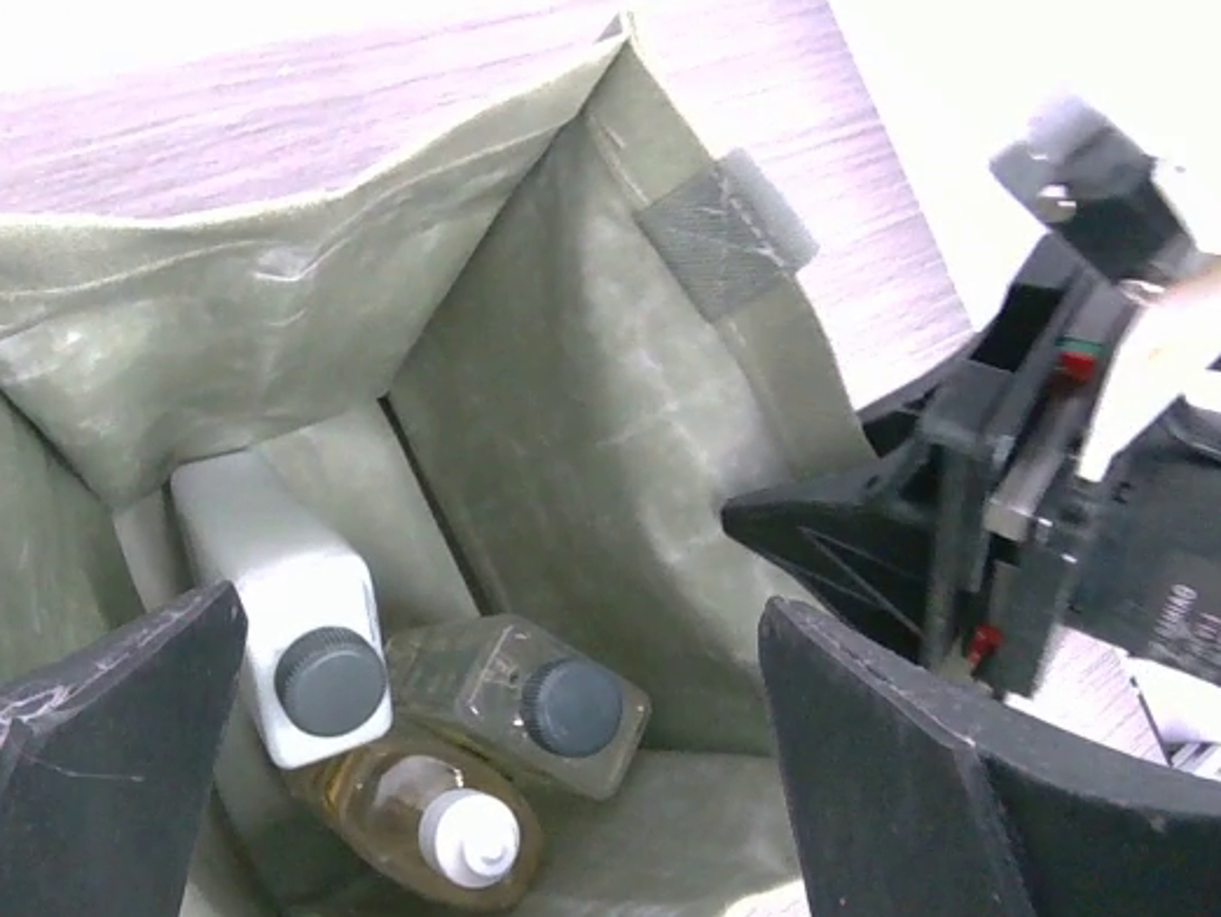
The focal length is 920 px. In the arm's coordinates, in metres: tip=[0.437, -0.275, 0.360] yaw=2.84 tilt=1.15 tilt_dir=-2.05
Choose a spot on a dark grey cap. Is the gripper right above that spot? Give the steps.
Dark grey cap: pixel (330, 684)
Going straight down, the gripper lands at: (319, 662)
Gap right in the image ≈ 0.005 m
Gap up in the image ≈ -0.007 m
Image right, in the arm's axes = (cos(yaw), sin(yaw)) = (cos(2.84), sin(2.84)) = (-0.955, 0.297)
Image up, in the arm's axes = (-sin(yaw), cos(yaw)) = (-0.297, -0.955)
Move = gap right × image right + gap up × image up = 0.005 × (-0.955, 0.297) + (-0.007) × (-0.297, -0.955) = (-0.003, 0.008) m
Goal = tip + move = (0.437, -0.275) + (-0.003, 0.008) = (0.434, -0.267) m
Length of the move = √((-0.003)² + 0.008²) = 0.009 m
Lined up (within 0.02 m)? 0.009 < 0.02, so yes
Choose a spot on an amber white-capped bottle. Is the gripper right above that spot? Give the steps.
Amber white-capped bottle: pixel (419, 824)
Going straight down, the gripper lands at: (319, 662)
Gap right in the image ≈ 0.043 m
Gap up in the image ≈ -0.054 m
Image right, in the arm's axes = (cos(yaw), sin(yaw)) = (cos(2.84), sin(2.84)) = (-0.955, 0.297)
Image up, in the arm's axes = (-sin(yaw), cos(yaw)) = (-0.297, -0.955)
Move = gap right × image right + gap up × image up = 0.043 × (-0.955, 0.297) + (-0.054) × (-0.297, -0.955) = (-0.025, 0.064) m
Goal = tip + move = (0.437, -0.275) + (-0.025, 0.064) = (0.412, -0.211) m
Length of the move = √((-0.025)² + 0.064²) = 0.069 m
Lined up (within 0.02 m)? 0.069 ≥ 0.02, so no
